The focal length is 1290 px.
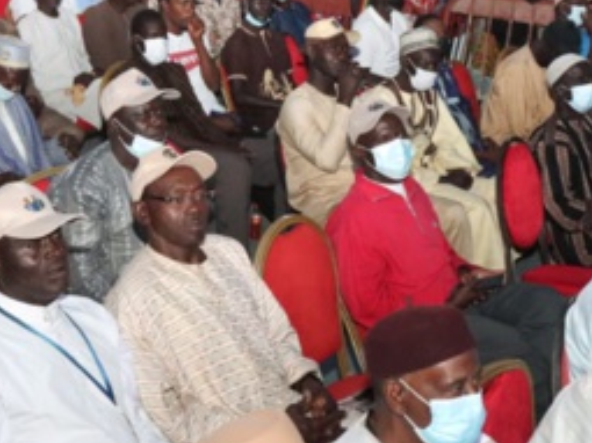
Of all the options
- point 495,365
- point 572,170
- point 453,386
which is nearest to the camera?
point 453,386

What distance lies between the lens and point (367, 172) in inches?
216

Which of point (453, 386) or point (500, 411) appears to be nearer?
point (453, 386)

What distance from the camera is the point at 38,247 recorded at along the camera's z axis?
3844 millimetres

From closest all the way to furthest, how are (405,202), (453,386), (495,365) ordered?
(453,386)
(495,365)
(405,202)

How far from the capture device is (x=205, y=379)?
4.31 metres

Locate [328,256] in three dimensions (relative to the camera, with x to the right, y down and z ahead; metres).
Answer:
(0.12, 0.13, 5.02)

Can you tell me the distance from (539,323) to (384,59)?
4.90 m

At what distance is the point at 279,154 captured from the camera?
7187 millimetres

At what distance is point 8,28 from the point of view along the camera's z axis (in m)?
10.2

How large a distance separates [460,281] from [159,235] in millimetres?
1638

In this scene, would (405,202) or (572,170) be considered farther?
(572,170)

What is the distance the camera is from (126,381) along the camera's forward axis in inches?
162

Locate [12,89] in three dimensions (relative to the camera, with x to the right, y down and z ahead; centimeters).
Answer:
(-157, -73, 703)

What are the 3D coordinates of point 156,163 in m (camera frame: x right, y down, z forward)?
(-0.48, -0.20, 4.39)

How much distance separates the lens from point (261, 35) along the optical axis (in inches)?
374

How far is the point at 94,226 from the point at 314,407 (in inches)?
54.8

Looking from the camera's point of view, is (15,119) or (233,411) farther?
(15,119)

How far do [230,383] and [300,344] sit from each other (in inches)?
25.4

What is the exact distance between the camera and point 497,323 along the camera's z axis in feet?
17.1

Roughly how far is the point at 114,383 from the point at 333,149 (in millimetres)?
2913

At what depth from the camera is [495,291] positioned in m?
5.72

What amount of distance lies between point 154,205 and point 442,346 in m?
1.47
